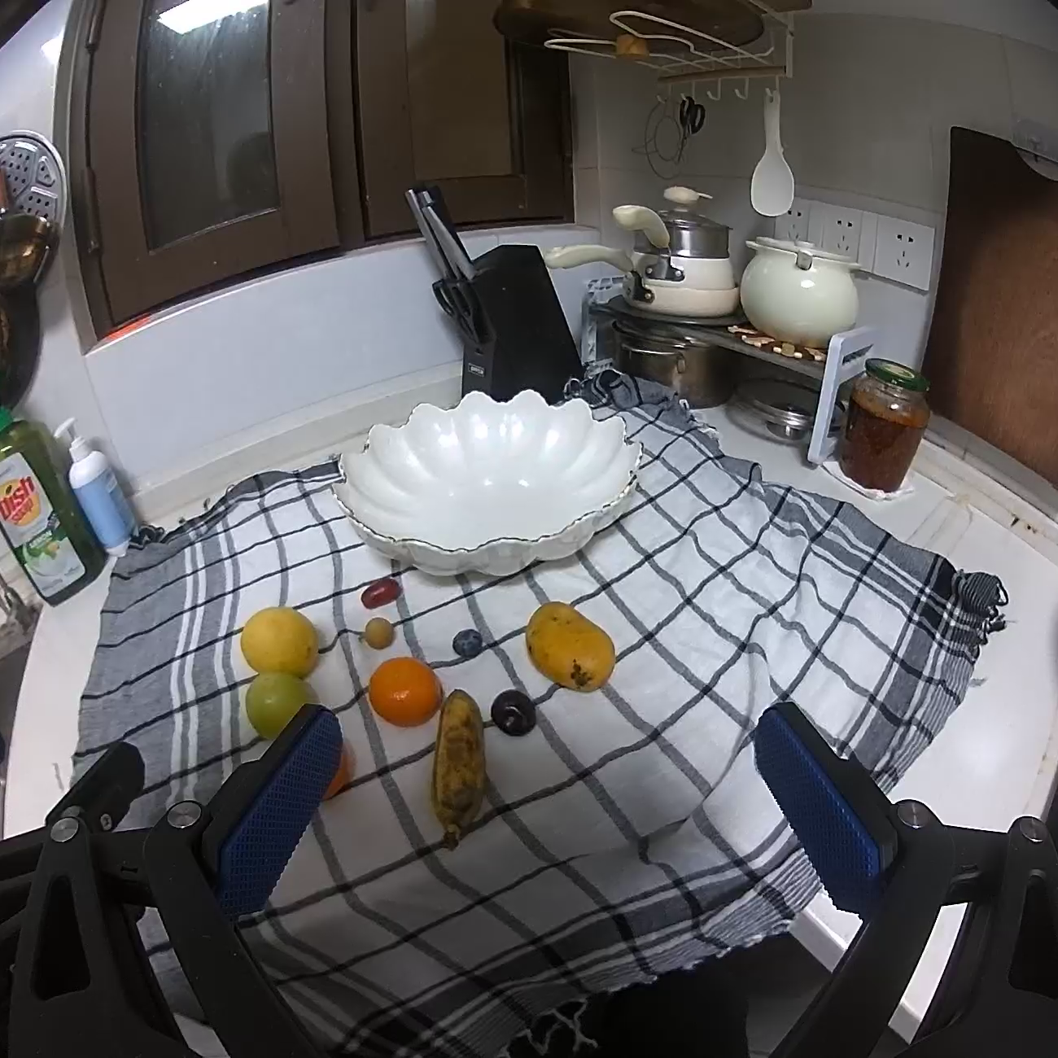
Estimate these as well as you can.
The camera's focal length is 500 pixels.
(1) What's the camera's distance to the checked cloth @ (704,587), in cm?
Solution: Roughly 40.0 centimeters.
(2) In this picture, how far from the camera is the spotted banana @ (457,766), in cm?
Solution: Roughly 26.1 centimeters.
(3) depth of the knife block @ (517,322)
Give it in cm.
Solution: Roughly 58.9 centimeters.
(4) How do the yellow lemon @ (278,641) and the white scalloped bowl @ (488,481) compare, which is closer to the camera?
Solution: The yellow lemon.
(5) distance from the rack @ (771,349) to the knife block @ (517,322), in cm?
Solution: Roughly 31.8 centimeters.
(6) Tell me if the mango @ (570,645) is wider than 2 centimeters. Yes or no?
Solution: Yes.
